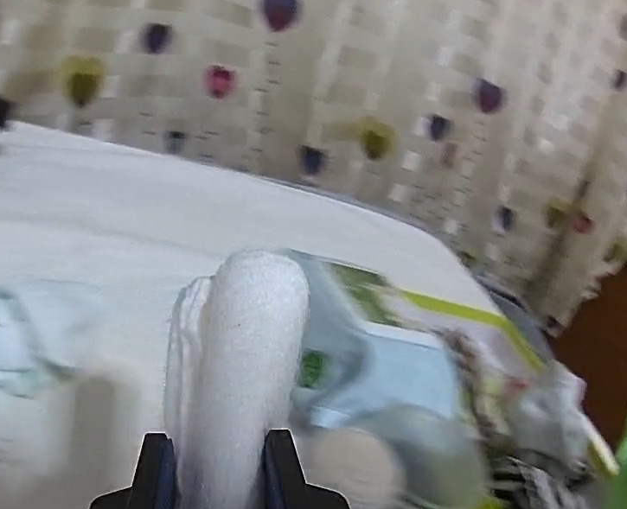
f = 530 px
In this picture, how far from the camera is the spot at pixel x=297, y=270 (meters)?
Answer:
approx. 0.15 m
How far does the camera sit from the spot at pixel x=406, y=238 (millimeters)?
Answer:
approx. 665 mm
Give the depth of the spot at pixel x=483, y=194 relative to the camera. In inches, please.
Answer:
approx. 40 in
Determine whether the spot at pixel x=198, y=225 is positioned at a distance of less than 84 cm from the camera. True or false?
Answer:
true
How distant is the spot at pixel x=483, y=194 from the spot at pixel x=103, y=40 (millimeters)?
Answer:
approx. 735 mm
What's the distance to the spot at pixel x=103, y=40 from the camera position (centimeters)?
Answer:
approx. 61 cm
